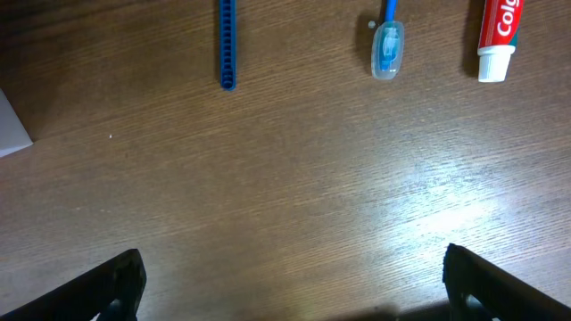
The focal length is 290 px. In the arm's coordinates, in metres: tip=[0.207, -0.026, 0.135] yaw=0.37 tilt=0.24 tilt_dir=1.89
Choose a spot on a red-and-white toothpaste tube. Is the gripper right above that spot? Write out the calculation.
Red-and-white toothpaste tube: pixel (494, 45)
Where the gripper would land: (281, 168)
Offset right in the picture ≈ 0.151 m
Offset up in the picture ≈ 0.095 m
Picture right, in the arm's axes = (cos(yaw), sin(yaw)) = (cos(0.37), sin(0.37)) = (0.932, 0.362)
Picture up, in the arm's axes = (-sin(yaw), cos(yaw)) = (-0.362, 0.932)
Move = offset right * picture right + offset up * picture up = 0.151 * (0.932, 0.362) + 0.095 * (-0.362, 0.932) = (0.106, 0.143) m
Goal = tip + move = (0.207, -0.026) + (0.106, 0.143) = (0.313, 0.117) m
Length of the move = sqrt(0.106^2 + 0.143^2) = 0.178 m
Lined up (within 0.02 m)? 0.178 >= 0.02, so no
